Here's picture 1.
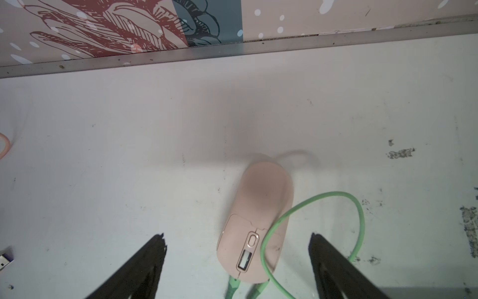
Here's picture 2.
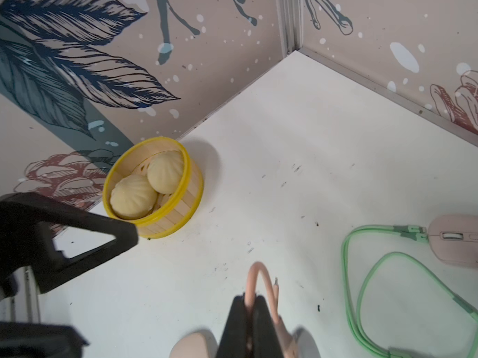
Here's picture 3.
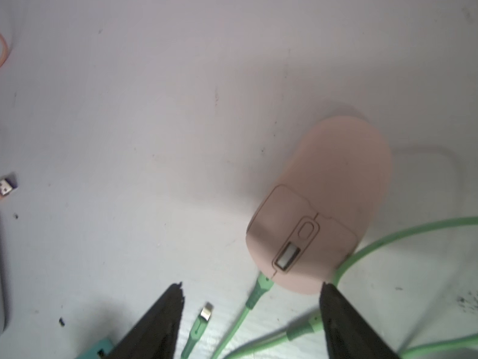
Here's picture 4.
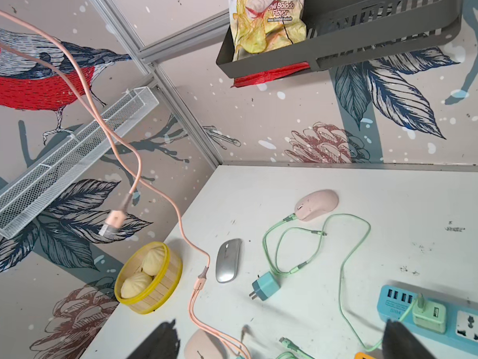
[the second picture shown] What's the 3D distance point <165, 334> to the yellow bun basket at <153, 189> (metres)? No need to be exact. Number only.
0.21
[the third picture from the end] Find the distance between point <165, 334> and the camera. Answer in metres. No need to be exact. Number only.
0.34
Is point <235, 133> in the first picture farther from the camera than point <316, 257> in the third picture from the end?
No.
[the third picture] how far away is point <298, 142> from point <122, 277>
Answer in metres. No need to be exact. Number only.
0.18
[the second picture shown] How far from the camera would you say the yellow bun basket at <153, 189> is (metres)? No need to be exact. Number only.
0.41
